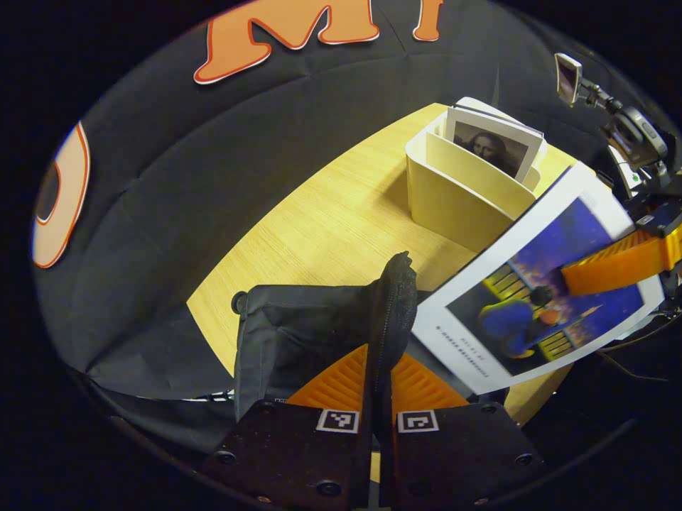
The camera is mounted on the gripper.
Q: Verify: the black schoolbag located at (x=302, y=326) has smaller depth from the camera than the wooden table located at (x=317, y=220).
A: Yes
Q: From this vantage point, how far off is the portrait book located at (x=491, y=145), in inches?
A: Somewhere near 10.6 in.
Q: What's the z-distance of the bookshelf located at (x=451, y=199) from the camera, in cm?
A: Close to 30.0 cm.
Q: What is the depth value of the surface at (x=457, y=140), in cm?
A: It's 30.8 cm away.
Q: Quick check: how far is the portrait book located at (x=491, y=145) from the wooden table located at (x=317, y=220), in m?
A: roughly 0.398 m
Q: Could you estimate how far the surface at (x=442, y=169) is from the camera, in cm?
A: 36.3 cm.
